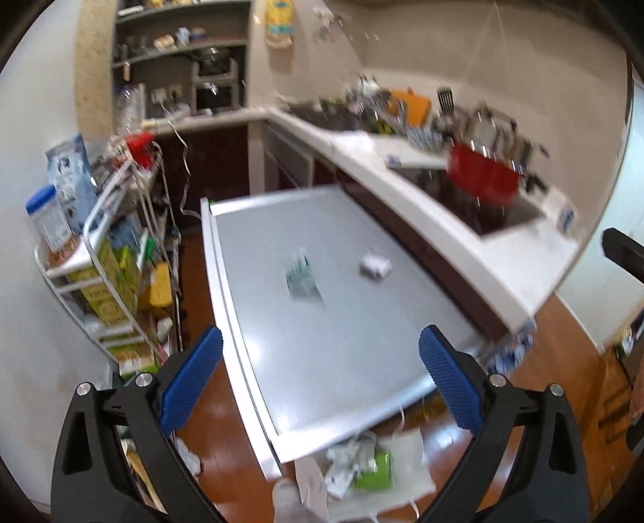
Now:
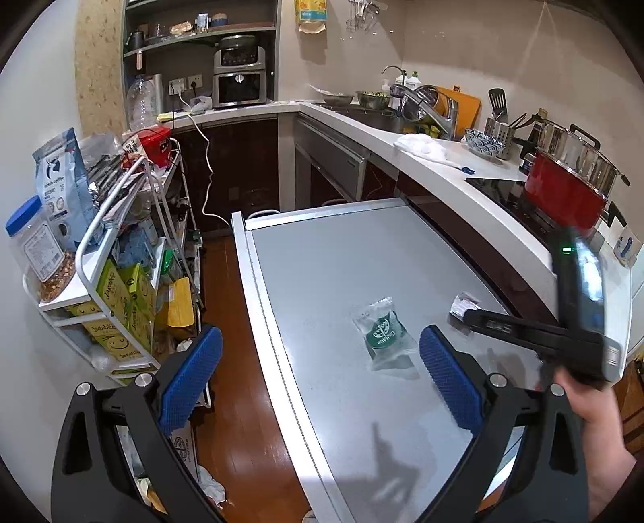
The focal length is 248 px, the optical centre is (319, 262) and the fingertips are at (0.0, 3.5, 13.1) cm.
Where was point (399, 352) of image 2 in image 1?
[309, 284]
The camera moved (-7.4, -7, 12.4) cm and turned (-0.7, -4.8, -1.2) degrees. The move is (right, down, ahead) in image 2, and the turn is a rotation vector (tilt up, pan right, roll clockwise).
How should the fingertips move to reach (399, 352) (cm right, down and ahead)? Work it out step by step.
In image 1: (309, 284)
Lens distortion: too large to triangulate
Depth by eye ≈ 24.7 cm
Right of the camera ≈ 8.6 cm
Down from the camera ≈ 9.8 cm
Offset = (right, down, depth) − fingertips = (8.6, 9.8, 24.7) − (0.0, 3.5, 13.1) = (8.6, 6.3, 11.6) cm
Between the fingers? no
